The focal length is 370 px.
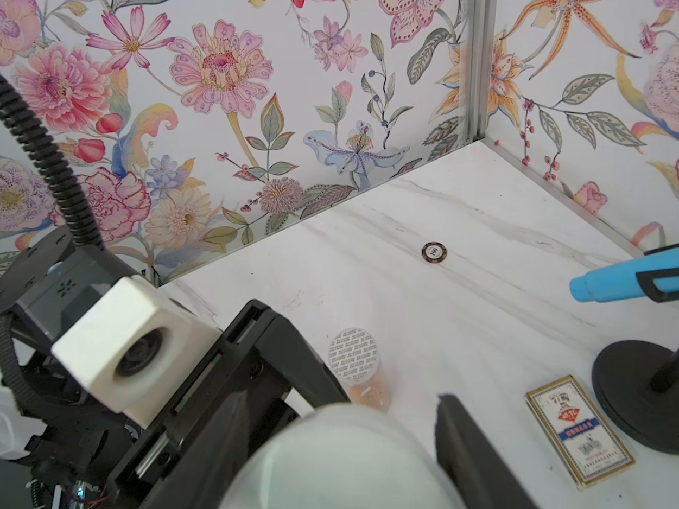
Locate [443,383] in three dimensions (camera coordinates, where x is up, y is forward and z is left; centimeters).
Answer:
(-15.2, 48.6, -13.4)

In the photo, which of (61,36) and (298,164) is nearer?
(61,36)

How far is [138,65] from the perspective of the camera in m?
0.51

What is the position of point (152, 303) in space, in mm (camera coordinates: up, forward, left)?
(-14, 124, 62)

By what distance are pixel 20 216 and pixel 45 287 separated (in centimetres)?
61.9

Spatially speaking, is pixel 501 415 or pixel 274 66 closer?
pixel 501 415

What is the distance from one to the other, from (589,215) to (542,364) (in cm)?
28.7

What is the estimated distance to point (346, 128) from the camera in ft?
2.31

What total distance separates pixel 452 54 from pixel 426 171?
0.22m

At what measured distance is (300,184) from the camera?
748 mm

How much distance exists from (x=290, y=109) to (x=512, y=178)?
43.5 centimetres

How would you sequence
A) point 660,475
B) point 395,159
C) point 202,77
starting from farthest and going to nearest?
point 395,159
point 202,77
point 660,475

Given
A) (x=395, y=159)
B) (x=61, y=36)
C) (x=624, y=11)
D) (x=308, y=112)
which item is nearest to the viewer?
(x=624, y=11)

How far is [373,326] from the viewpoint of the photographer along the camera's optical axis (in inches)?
21.85

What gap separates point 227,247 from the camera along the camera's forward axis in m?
0.78

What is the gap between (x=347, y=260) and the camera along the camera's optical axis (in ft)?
2.11

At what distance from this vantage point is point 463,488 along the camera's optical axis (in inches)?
3.19

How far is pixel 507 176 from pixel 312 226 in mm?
386

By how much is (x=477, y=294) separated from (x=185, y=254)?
561mm

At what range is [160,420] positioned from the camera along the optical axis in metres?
0.18

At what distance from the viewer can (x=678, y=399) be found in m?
0.41

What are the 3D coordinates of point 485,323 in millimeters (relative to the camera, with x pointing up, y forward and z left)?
(-88, 522, -205)

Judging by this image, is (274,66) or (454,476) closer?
(454,476)
